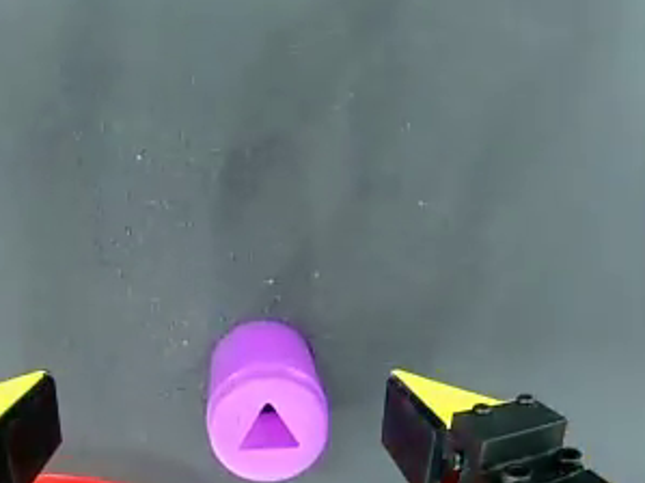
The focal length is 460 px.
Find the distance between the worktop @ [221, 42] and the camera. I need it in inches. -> Estimated at 5.8 in.
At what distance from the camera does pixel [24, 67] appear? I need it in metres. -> Approximately 0.137 m.
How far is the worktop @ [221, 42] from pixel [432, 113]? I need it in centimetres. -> Somewhere around 8.0 cm.
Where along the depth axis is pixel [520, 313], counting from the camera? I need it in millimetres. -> 167 mm.
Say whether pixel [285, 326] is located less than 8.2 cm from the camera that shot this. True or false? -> false
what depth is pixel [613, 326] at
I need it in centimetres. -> Looks like 17.4 cm.
